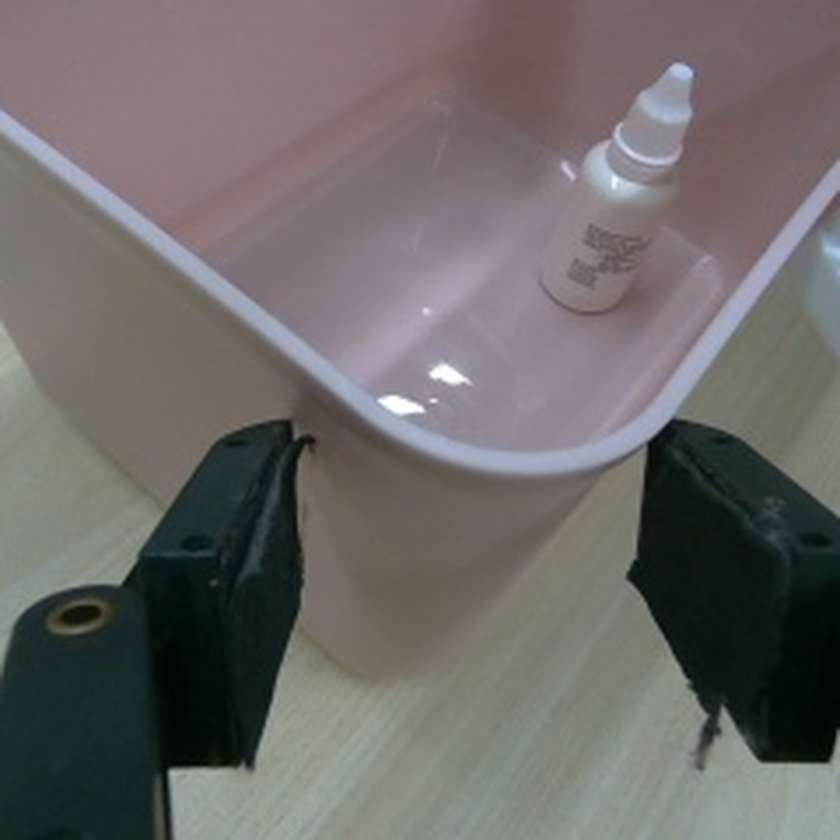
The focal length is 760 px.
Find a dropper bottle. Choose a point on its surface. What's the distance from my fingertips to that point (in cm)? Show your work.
Where the fingertips would meet: pixel (482, 463), depth ~ 11.2 cm
Dropper bottle: pixel (617, 197), depth ~ 22.4 cm
Forward = object depth - fingertip depth = 22.4 - 11.2 = 11.2 cm
Right of the fingertips ~ 5.1 cm
Down from the fingertips ~ -7.2 cm
Straight-line distance = sqrt(forward**2 + right**2 + down**2) = sqrt(11.2**2 + 5.1**2 + (-7.2)**2) = 14.3 cm
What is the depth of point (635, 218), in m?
0.228
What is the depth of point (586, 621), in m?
0.203
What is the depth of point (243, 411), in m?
0.099
